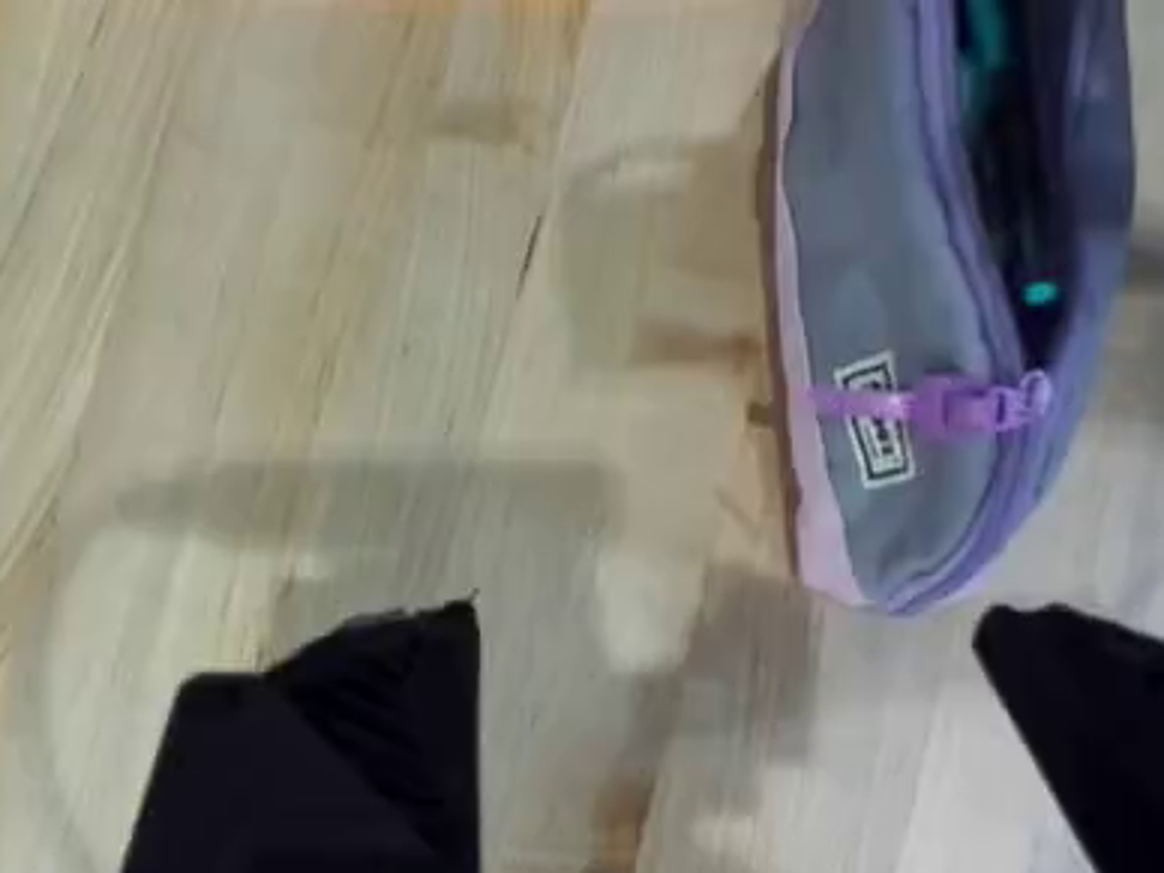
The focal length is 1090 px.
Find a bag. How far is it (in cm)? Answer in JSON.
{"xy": [955, 100], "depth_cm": 31.2}
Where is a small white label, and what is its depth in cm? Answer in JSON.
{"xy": [883, 439], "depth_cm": 33.1}
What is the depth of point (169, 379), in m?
0.386
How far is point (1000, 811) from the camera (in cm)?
39.0
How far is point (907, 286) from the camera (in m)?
0.313
